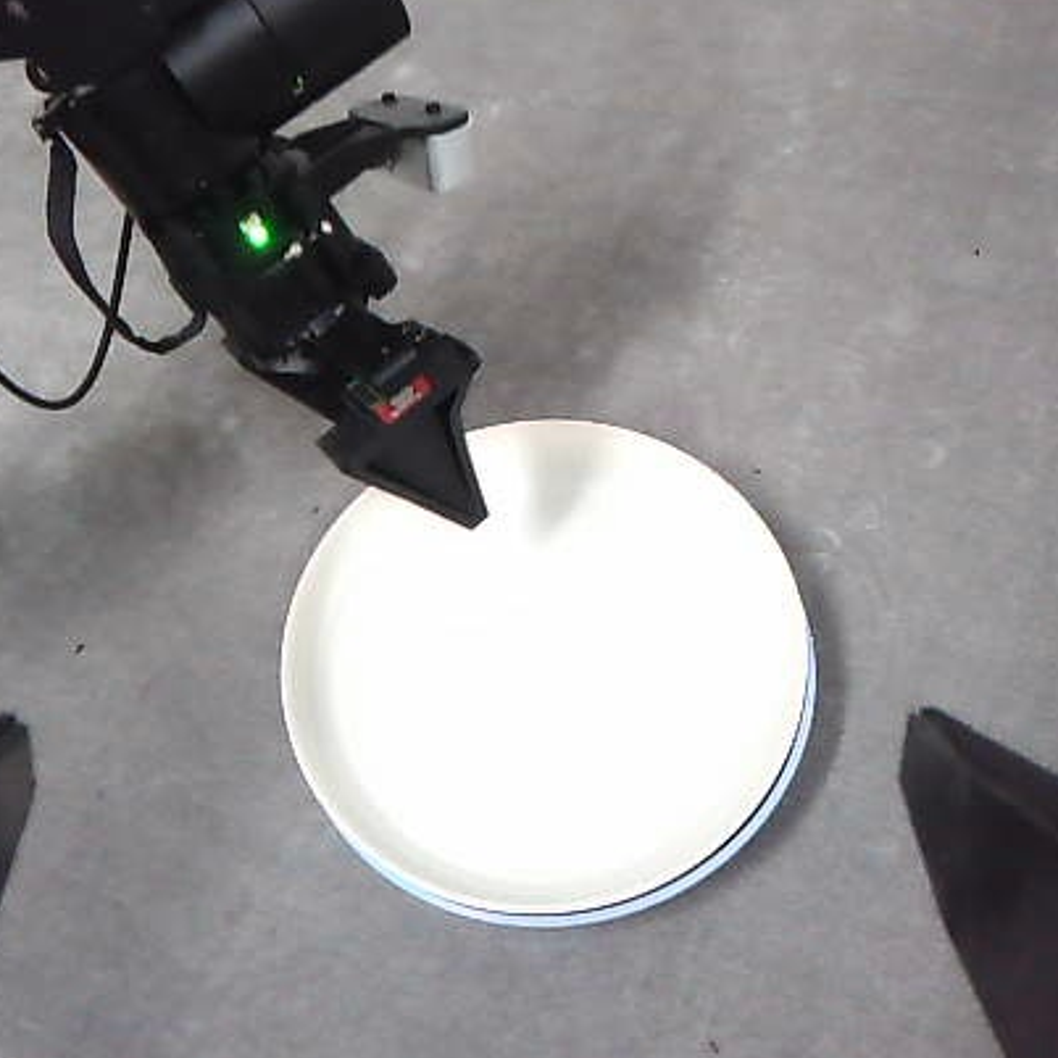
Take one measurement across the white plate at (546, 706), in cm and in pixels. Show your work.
True span ≈ 19.9 cm
Opposite edges: (321, 801), (780, 550)
Span in pixels = √((780 − 321)² + (801 − 550)²) = 523 px
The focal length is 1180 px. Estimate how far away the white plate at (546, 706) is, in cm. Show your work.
Distance = focal length × true span / span in pixels = 1180 × 19.9 / 523 = 44.9 cm
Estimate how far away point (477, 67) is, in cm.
74.8
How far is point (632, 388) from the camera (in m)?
0.564
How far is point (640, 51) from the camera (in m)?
0.724
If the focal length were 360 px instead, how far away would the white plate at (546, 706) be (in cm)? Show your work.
Distance = focal length × true span / span in pixels = 360 × 19.9 / 523 = 13.7 cm
